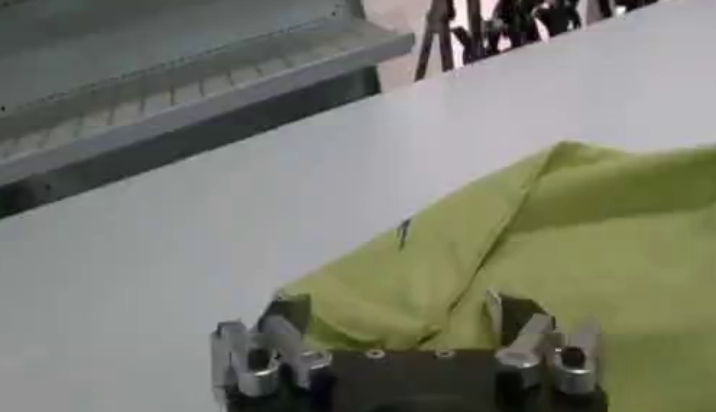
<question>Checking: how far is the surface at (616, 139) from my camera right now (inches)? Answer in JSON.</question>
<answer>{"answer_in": 12.8}</answer>
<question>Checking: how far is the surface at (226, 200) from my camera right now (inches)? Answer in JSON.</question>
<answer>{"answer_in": 14.7}</answer>
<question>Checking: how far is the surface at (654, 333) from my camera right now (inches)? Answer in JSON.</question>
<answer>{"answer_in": 7.5}</answer>
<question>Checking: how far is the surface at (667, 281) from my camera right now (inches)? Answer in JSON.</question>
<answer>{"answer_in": 8.4}</answer>
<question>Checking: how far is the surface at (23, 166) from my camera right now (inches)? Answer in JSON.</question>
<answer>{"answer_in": 31.6}</answer>
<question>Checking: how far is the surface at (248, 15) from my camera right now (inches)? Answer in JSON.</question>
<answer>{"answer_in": 45.3}</answer>
